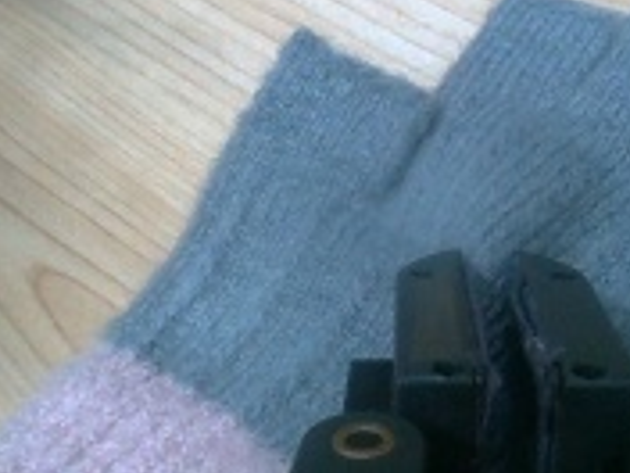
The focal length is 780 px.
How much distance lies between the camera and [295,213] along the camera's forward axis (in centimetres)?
12.2

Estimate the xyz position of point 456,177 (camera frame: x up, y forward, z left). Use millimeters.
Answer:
(9, 118, -22)

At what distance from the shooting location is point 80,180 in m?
0.179

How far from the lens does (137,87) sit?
188 mm

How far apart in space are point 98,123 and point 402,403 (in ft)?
0.432

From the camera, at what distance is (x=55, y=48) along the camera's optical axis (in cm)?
20.0

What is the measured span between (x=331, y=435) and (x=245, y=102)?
0.118 m

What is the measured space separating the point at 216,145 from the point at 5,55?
2.59 inches

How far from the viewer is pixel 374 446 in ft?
0.232

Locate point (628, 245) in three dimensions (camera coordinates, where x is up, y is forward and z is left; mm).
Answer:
(-1, 109, -46)

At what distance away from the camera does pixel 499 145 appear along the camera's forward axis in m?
0.118

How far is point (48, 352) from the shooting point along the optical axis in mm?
161

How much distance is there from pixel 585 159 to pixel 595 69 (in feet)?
0.055

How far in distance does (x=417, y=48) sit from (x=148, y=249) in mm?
72

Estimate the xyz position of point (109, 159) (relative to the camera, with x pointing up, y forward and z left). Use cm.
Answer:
(1.7, 18.0, 4.5)

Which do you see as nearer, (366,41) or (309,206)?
(309,206)

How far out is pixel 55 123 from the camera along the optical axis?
18.9 cm

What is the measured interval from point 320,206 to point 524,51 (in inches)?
1.72

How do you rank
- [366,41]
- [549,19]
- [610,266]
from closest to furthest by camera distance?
[610,266]
[549,19]
[366,41]

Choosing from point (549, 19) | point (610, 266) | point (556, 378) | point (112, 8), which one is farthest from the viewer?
point (112, 8)

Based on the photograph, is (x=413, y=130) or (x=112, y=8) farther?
(x=112, y=8)

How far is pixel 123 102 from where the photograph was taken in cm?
18.7

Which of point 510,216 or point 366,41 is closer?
point 510,216
